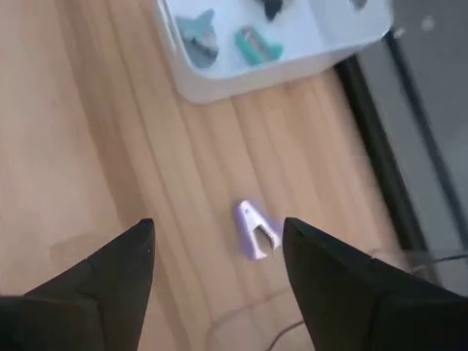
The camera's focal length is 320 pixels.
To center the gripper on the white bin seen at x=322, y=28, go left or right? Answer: Right
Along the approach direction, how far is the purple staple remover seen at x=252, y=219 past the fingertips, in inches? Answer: 6.9 inches
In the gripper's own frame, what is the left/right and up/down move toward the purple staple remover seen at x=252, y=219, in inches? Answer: Right 1.8 inches, down 3.5 inches
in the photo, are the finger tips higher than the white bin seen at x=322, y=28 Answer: No
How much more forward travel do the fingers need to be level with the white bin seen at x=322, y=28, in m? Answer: 0.290 metres
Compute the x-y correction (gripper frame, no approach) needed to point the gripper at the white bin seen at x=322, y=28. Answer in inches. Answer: Right 5.2 inches, up 3.5 inches
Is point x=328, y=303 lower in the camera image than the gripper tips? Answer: Yes
